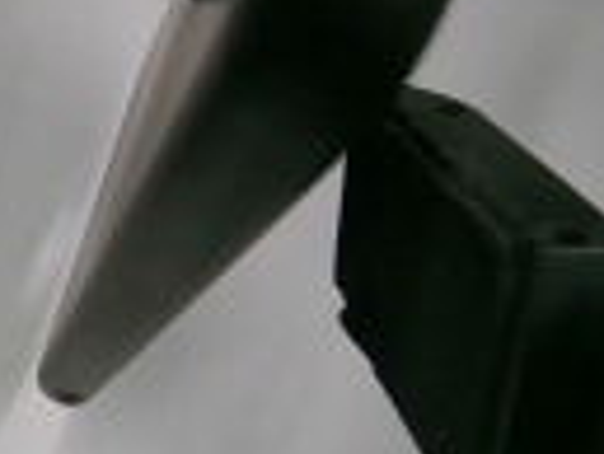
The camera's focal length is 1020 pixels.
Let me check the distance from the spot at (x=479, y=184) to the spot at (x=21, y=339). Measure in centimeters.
16.3 cm
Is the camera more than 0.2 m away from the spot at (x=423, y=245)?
No
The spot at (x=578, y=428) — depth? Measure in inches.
3.5 in
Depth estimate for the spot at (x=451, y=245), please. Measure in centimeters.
9.2 cm
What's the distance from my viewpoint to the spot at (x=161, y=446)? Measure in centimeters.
23.5 cm
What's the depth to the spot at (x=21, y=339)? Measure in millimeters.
230 mm
